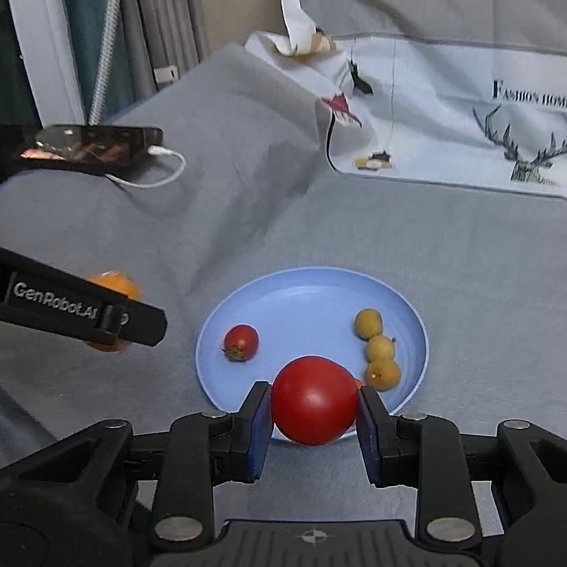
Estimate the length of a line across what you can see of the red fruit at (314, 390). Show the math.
Physical size ≈ 2.7 cm
Opposite edges: (314, 356), (314, 445)
Apparent size = 445 - 356 = 89 px
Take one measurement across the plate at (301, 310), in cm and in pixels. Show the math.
Physical size ≈ 20.1 cm
Opposite edges: (197, 339), (427, 340)
Apparent size = sqrt((427 - 197)^2 + (340 - 339)^2) = 230 px
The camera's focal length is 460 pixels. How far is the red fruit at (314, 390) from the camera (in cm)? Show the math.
Distance = focal length * physical size / apparent size = 460 * 2.7 / 89 = 14.0 cm
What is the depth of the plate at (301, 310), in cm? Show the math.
Distance = focal length * physical size / apparent size = 460 * 20.1 / 230 = 40.2 cm
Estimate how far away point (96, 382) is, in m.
0.321
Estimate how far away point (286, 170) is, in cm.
55.7
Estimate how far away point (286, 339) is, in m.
0.419
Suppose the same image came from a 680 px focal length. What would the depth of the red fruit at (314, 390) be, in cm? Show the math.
Distance = focal length * physical size / apparent size = 680 * 2.7 / 89 = 20.6 cm
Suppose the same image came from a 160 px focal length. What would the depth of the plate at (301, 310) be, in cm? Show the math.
Distance = focal length * physical size / apparent size = 160 * 20.1 / 230 = 14.0 cm
